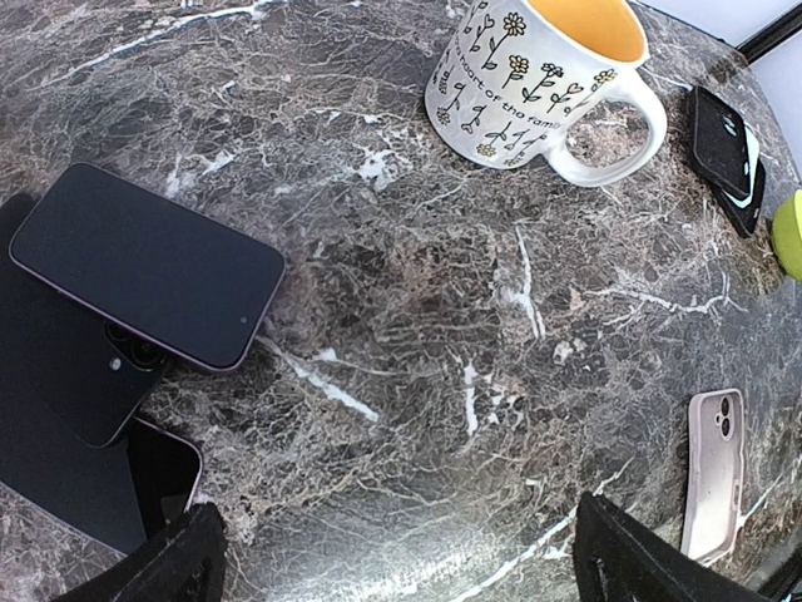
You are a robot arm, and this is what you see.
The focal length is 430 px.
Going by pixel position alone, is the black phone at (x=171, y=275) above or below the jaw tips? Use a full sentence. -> In the picture, the black phone at (x=171, y=275) is above the jaw tips.
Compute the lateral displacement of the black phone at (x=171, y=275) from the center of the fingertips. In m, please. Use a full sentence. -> Lining my fingers up with the black phone at (x=171, y=275) takes a sideways move of 0.109 metres to the left.
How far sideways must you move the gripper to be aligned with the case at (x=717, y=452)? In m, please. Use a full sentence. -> To line the gripper up with the case at (x=717, y=452), it needs to move 0.273 metres to the right.
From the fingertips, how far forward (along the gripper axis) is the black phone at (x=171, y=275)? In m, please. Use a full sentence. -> Moving straight along its axis, the tool tip reaches the level of the black phone at (x=171, y=275) after 0.115 metres.
